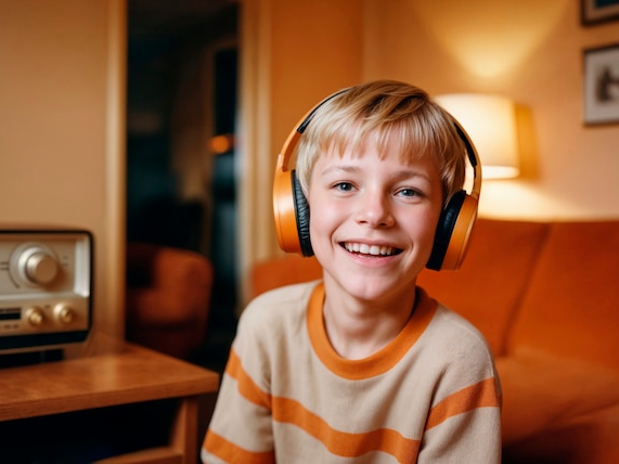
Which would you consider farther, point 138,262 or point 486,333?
point 138,262

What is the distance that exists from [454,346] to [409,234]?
16 cm

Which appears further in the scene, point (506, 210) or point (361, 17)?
point (361, 17)

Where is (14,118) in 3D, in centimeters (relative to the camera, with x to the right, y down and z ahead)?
(-79, -30, 166)

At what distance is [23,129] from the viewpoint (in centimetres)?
167

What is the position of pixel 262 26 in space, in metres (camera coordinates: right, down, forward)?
(-0.17, -0.74, 2.24)

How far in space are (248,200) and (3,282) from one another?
48.7 inches

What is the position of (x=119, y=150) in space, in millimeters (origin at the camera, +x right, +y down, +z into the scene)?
(-553, -239, 1816)

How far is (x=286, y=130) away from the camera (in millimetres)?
2319

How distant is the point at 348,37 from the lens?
2.52 meters

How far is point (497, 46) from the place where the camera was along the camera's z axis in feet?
7.13

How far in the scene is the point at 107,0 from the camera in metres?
1.82

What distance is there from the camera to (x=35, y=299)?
1106mm

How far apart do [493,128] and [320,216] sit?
1166mm

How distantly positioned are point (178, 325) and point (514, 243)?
3.22ft

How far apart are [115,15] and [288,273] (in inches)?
35.6

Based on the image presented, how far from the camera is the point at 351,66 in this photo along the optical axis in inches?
99.8

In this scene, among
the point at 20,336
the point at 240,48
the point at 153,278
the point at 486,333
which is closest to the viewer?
the point at 20,336

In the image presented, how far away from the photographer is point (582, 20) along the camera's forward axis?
1918mm

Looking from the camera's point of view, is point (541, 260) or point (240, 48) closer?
point (541, 260)

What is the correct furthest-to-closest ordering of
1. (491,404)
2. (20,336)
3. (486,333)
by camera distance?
(486,333), (20,336), (491,404)

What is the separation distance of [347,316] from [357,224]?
6.1 inches

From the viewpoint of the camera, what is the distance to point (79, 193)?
5.83 feet
